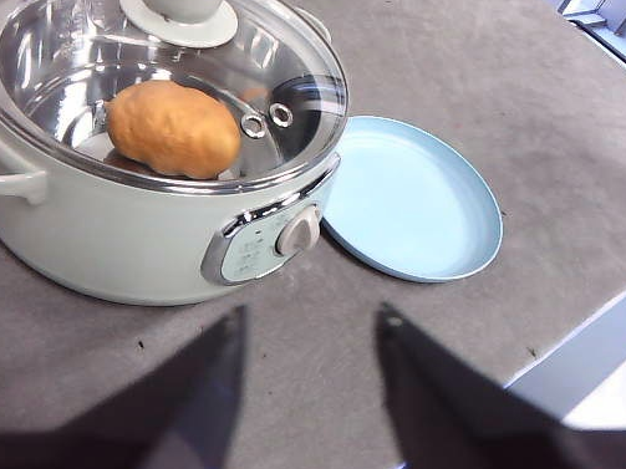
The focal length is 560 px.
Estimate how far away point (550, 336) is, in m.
0.493
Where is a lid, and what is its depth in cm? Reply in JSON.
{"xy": [50, 42], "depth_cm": 37.9}
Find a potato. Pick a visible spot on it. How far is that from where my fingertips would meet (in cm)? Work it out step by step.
Where the fingertips would meet: at (312, 322), depth ≈ 13.3 cm
Potato: at (167, 126), depth ≈ 37.1 cm
Forward = object depth − fingertip depth = 37.1 − 13.3 = 23.8 cm
Right of the fingertips ≈ -9.5 cm
Down from the fingertips ≈ -8.1 cm
Distance = √(forward² + right² + down²) = √(23.8² + (-9.5)² + (-8.1)²) = 26.9 cm
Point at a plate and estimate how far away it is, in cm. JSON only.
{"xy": [412, 210], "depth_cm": 54.0}
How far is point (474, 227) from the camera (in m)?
0.546
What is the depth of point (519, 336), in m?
0.482
